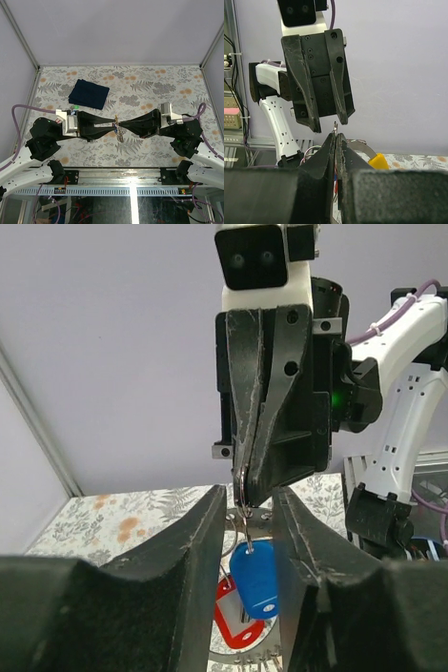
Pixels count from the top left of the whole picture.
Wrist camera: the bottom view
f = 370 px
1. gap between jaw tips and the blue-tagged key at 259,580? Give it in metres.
Around 0.036 metres, I'd say.
